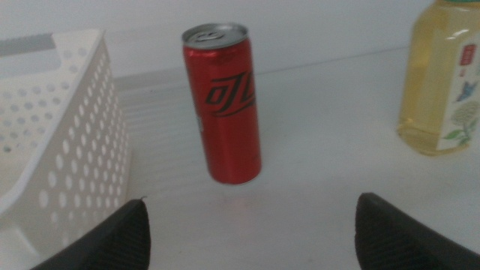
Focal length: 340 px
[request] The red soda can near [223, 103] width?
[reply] 52 mm
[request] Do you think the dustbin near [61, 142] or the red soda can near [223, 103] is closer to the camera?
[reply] The dustbin
